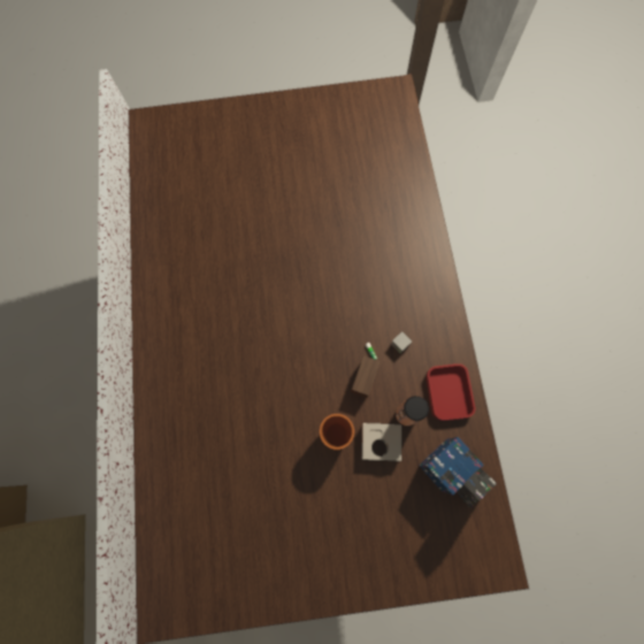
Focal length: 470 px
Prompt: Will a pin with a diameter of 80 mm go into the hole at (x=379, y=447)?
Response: no

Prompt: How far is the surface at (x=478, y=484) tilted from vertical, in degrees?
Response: 77 degrees

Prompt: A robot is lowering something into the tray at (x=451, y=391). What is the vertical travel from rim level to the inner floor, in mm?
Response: 22 mm

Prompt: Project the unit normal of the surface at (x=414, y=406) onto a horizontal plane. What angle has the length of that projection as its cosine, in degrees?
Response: 90 degrees

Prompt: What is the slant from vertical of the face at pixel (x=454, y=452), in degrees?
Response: 89 degrees

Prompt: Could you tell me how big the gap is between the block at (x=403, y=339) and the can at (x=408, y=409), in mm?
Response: 121 mm

